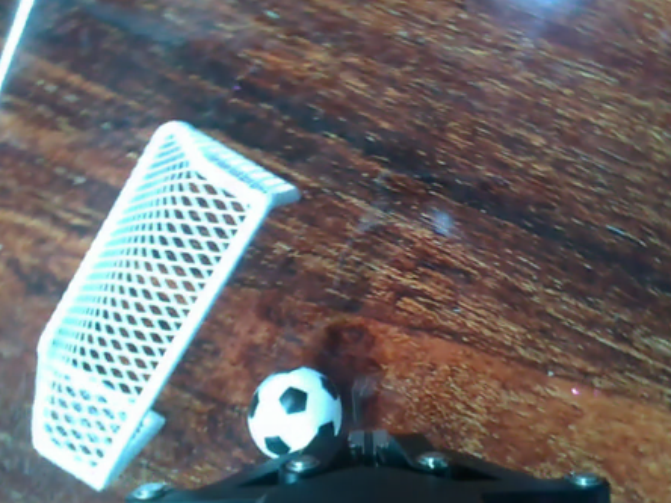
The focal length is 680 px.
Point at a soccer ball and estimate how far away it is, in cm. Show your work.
Position in the image: (296, 405)
Edge pixels: (249, 424), (337, 395)
Apparent size = sqrt((337 - 249)**2 + (424 - 395)**2) = 93 px
Actual size ~ 3.4 cm
Depth = focal length * actual size / apparent size = 680 * 3.4 / 93 = 24.9 cm
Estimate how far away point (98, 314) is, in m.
0.232
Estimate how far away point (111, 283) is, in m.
0.236
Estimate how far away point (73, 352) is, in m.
0.232
